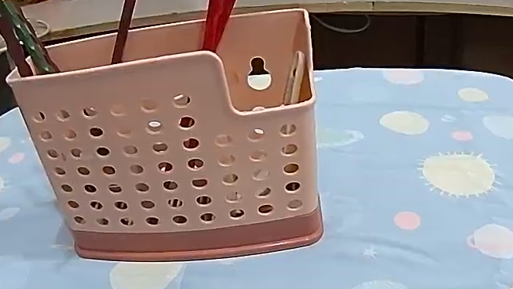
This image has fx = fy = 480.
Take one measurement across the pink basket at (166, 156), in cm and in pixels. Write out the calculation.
Real size ≈ 15.8 cm
Edge pixels: (155, 26), (181, 259)
Apparent size = √((181 − 155)² + (259 − 26)²) = 234 px
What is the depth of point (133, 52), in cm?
30.2
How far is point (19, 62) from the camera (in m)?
0.274
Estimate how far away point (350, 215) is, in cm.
34.0
